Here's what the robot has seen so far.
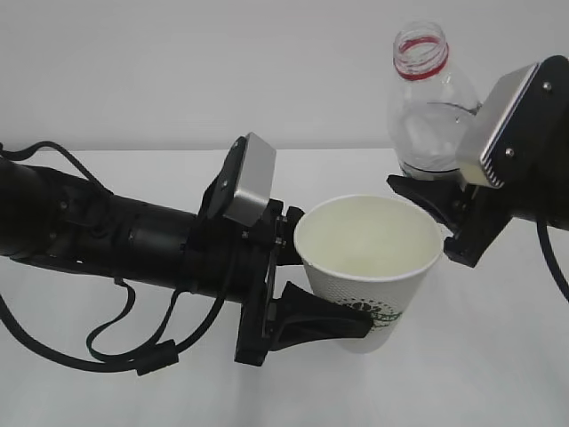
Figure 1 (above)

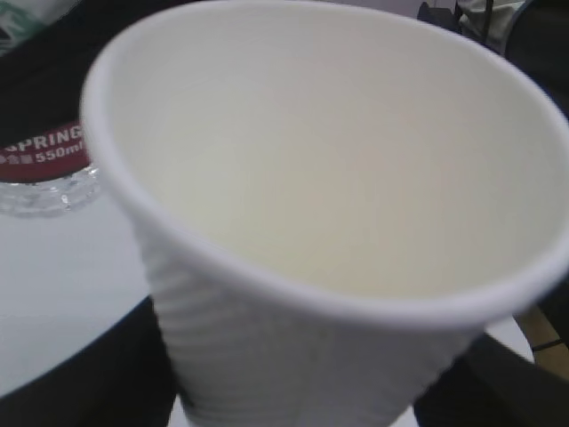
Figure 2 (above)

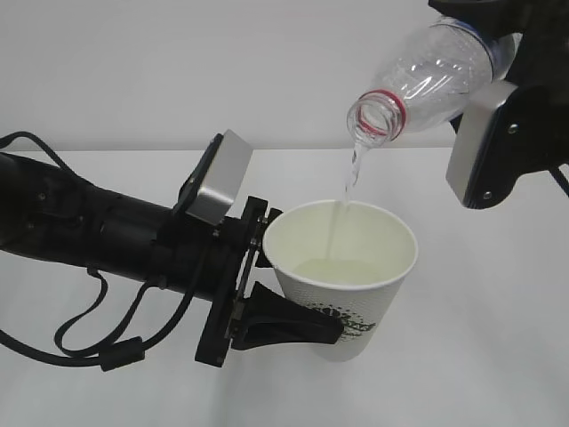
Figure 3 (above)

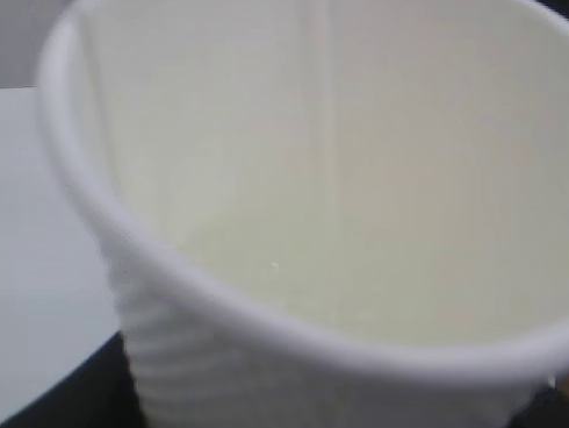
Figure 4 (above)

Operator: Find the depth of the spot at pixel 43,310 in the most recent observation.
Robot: About 0.338 metres.
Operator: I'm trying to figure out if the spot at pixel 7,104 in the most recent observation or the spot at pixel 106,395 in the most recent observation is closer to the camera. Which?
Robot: The spot at pixel 106,395 in the most recent observation.
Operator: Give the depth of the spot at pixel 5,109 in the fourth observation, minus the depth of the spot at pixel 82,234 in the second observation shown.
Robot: 0.138 metres.
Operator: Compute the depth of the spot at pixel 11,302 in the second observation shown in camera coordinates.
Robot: About 0.330 metres.
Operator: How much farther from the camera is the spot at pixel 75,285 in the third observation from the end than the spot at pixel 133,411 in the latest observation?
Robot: 0.263 metres.
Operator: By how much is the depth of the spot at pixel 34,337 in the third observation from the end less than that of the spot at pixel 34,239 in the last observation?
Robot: 0.080 metres.
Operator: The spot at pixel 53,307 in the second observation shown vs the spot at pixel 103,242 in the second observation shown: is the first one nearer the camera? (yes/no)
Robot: Yes.
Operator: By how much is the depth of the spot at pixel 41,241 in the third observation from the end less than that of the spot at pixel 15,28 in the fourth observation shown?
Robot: 0.346 metres.
